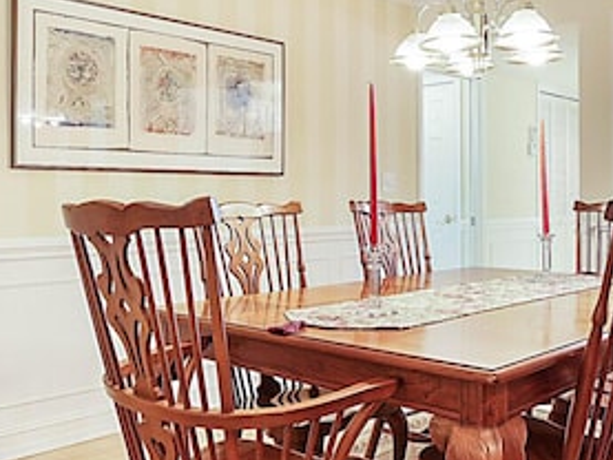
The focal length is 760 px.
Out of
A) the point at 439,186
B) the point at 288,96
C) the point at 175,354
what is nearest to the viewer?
the point at 175,354

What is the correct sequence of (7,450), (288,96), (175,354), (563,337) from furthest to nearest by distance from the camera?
(288,96) → (7,450) → (563,337) → (175,354)

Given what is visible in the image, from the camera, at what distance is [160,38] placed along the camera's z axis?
3.58m

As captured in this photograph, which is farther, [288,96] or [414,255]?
[288,96]

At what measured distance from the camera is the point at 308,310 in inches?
83.6

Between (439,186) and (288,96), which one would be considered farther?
(439,186)

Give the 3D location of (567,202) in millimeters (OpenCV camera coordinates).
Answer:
(2253, -244, 6499)

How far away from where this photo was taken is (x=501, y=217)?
575cm

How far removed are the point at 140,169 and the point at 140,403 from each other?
2.24 metres

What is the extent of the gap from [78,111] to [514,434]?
8.10ft

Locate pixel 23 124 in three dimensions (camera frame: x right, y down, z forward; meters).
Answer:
(-1.17, -0.44, 3.13)

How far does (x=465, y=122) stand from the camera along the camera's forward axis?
532cm

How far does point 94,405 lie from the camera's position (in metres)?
3.47

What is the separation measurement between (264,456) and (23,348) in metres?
1.78

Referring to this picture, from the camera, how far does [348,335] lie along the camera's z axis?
178 centimetres

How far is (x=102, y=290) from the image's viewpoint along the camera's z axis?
1.48 m

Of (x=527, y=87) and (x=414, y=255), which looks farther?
(x=527, y=87)

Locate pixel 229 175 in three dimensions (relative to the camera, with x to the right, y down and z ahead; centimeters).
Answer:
(-40, -28, 393)

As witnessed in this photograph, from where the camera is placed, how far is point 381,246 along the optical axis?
2.68m

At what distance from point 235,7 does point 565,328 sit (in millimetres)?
2709

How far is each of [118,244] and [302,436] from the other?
1.18m

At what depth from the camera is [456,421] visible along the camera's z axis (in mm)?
1491

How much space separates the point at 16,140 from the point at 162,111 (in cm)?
73
